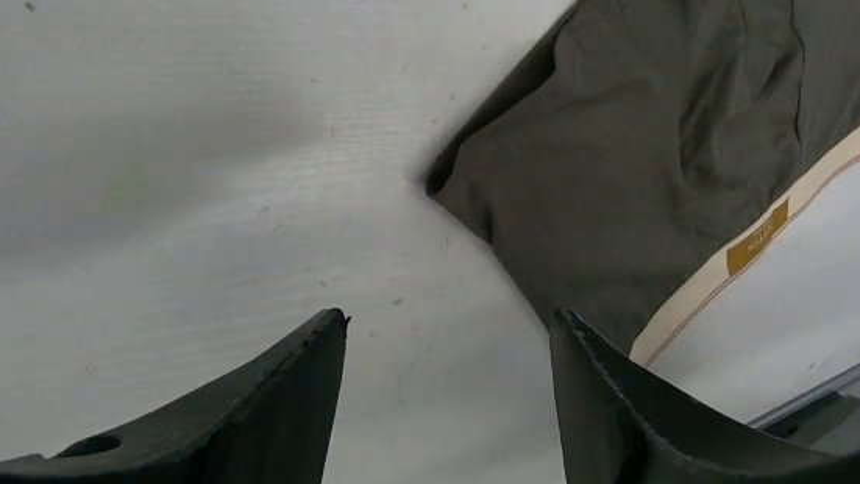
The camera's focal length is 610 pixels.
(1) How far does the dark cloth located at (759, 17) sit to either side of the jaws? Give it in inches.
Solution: 5.5 inches to the right
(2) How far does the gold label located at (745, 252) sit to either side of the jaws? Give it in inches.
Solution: 6.7 inches to the right
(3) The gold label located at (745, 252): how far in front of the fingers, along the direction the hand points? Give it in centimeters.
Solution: about 15.1 centimeters
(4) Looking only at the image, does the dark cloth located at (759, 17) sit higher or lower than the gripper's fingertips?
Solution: higher
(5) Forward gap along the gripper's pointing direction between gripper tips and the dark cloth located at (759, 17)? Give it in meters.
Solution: about 0.180 meters
